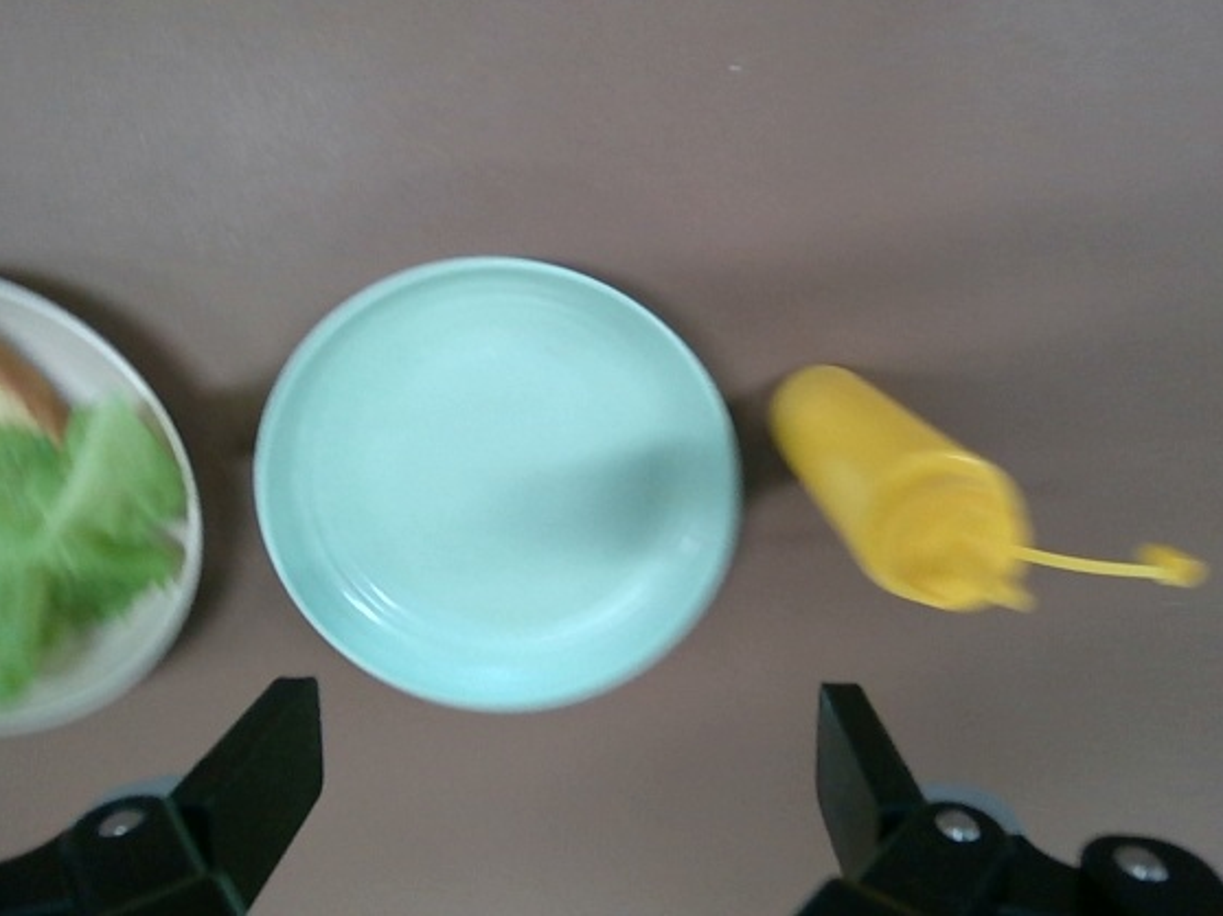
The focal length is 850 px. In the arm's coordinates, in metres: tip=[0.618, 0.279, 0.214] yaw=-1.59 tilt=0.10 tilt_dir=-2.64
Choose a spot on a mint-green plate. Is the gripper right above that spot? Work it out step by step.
Mint-green plate: at (500, 476)
Spot straight below the gripper: (580, 434)
Offset right in the picture ≈ -0.036 m
Offset up in the picture ≈ -0.019 m
Picture right, in the arm's axes = (cos(yaw), sin(yaw)) = (cos(-1.59), sin(-1.59)) = (-0.019, -1.000)
Picture up, in the arm's axes = (-sin(yaw), cos(yaw)) = (1.000, -0.019)
Move = offset right · picture right + offset up · picture up = -0.036 · (-0.019, -1.000) + (-0.019) · (1.000, -0.019) = (-0.018, 0.036) m
Goal = tip + move = (0.618, 0.279) + (-0.018, 0.036) = (0.600, 0.315) m
Distance to move = √((-0.018)² + 0.036²) = 0.040 m
Lined up (within 0.02 m)? 0.040 ≥ 0.02, so no
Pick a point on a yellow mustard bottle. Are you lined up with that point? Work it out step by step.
Yellow mustard bottle: at (928, 516)
Spot straight below the gripper: (580, 434)
Offset right in the picture ≈ 0.098 m
Offset up in the picture ≈ 0.008 m (measured parallel to the ground, though from here the point appears below the landing spot)
Picture right, in the arm's axes = (cos(yaw), sin(yaw)) = (cos(-1.59), sin(-1.59)) = (-0.019, -1.000)
Picture up, in the arm's axes = (-sin(yaw), cos(yaw)) = (1.000, -0.019)
Move = offset right · picture right + offset up · picture up = 0.098 · (-0.019, -1.000) + 0.008 · (1.000, -0.019) = (0.006, -0.098) m
Goal = tip + move = (0.618, 0.279) + (0.006, -0.098) = (0.624, 0.181) m
Distance to move = √(0.006² + (-0.098)²) = 0.098 m
Lined up (within 0.02 m)? 0.098 ≥ 0.02, so no
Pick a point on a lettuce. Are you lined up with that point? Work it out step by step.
Lettuce: at (47, 533)
Spot straight below the gripper: (580, 434)
Offset right in the picture ≈ -0.208 m
Offset up in the picture ≈ -0.024 m
Picture right, in the arm's axes = (cos(yaw), sin(yaw)) = (cos(-1.59), sin(-1.59)) = (-0.019, -1.000)
Picture up, in the arm's axes = (-sin(yaw), cos(yaw)) = (1.000, -0.019)
Move = offset right · picture right + offset up · picture up = -0.208 · (-0.019, -1.000) + (-0.024) · (1.000, -0.019) = (-0.020, 0.208) m
Goal = tip + move = (0.618, 0.279) + (-0.020, 0.208) = (0.598, 0.487) m
Distance to move = √((-0.020)² + 0.208²) = 0.209 m
Lined up (within 0.02 m)? 0.209 ≥ 0.02, so no
